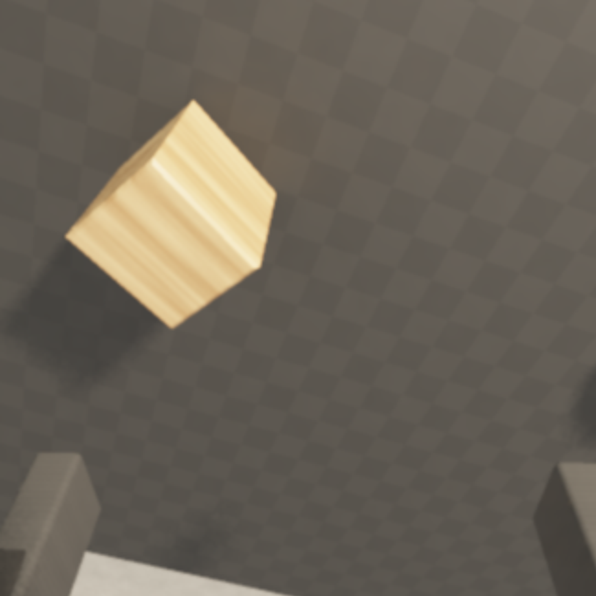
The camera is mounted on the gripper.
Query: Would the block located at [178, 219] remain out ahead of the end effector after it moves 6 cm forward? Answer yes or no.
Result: no
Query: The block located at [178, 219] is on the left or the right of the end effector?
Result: left
